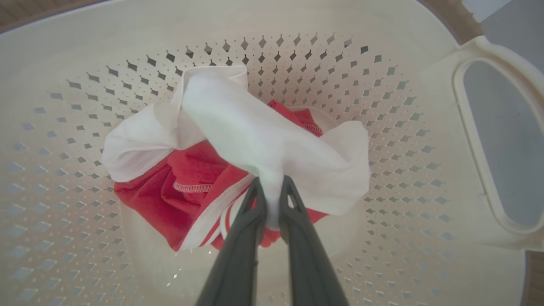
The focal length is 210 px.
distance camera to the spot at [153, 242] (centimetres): 22.3
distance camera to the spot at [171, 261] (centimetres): 22.4
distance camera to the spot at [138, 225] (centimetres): 22.1
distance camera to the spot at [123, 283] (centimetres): 20.5
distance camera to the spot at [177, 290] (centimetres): 21.7
